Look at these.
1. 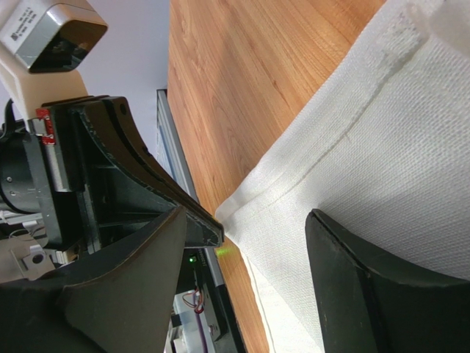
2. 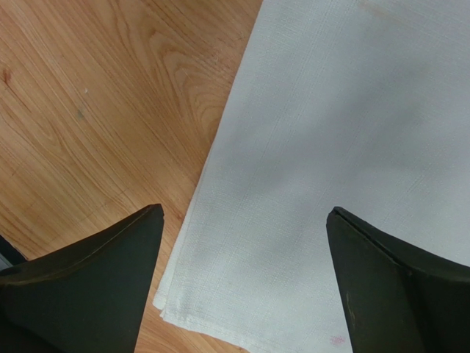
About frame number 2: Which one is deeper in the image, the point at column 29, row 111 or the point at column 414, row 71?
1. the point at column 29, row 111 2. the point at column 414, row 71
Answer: 1.
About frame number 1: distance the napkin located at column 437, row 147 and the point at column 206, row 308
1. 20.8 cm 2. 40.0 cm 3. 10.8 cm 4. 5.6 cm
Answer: 2.
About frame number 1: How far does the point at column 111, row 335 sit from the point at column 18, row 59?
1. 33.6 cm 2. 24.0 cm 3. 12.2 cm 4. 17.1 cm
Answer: 4.
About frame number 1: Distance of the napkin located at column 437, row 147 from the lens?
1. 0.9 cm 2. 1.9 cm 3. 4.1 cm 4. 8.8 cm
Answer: 4.
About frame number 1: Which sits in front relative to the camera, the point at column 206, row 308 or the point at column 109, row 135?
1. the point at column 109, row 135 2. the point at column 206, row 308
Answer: 1.
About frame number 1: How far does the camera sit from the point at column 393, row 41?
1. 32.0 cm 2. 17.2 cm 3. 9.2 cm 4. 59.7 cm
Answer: 3.
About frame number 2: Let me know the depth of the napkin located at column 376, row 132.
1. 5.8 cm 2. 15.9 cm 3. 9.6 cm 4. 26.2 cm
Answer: 2.
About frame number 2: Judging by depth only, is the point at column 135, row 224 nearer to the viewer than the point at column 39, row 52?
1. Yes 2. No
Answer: 1.
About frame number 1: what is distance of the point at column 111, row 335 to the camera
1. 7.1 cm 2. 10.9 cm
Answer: 1.
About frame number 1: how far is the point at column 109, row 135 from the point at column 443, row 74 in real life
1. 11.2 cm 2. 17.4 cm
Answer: 2.
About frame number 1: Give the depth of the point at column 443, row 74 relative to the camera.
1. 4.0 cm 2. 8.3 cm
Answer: 2.
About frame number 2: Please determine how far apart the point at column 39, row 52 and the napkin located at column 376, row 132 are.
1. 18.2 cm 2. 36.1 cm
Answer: 1.
